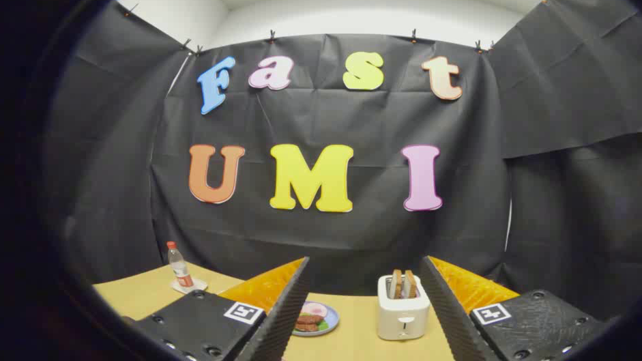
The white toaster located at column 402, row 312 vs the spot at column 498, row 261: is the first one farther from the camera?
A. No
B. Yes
A.
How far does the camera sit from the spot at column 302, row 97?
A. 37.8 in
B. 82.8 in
A.
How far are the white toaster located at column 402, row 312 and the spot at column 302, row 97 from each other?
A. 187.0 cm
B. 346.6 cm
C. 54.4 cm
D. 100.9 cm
D.
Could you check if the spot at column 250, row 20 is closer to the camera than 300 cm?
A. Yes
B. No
A.
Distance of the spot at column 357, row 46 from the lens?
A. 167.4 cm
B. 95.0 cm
B.
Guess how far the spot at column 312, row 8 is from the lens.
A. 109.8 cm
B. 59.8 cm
A.
